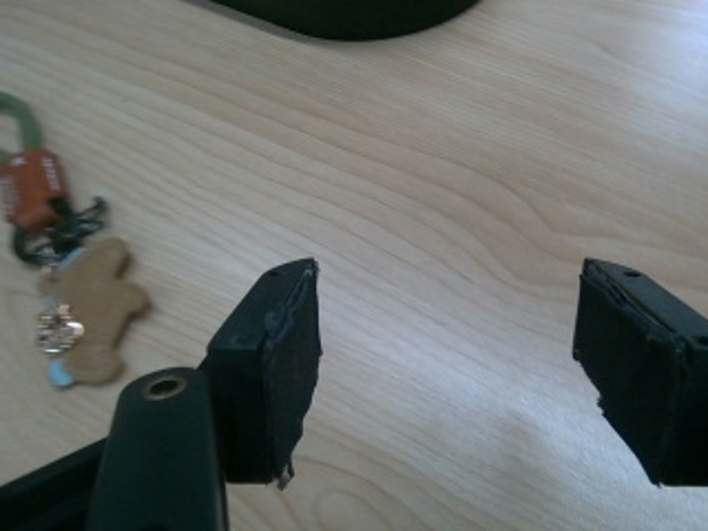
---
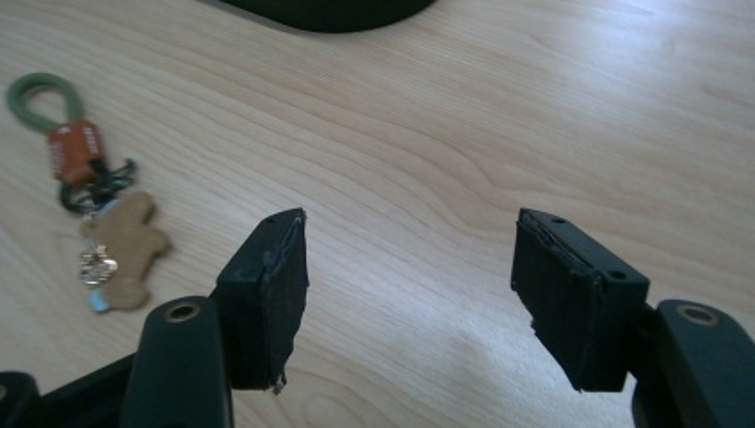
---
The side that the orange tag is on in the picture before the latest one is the left.
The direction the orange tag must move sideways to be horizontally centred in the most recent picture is right.
